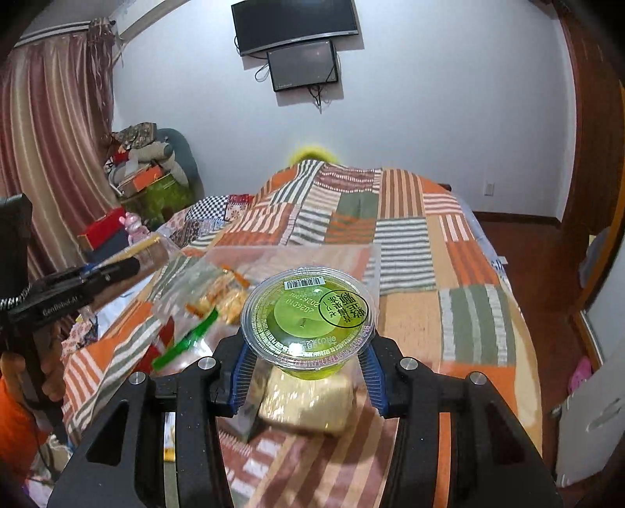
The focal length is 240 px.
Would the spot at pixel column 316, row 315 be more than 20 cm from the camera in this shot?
no
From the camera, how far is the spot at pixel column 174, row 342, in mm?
208
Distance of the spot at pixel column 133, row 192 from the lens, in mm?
1233
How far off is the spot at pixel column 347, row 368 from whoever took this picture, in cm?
19.0
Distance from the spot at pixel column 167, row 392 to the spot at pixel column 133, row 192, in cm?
165.2
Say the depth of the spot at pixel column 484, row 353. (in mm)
188
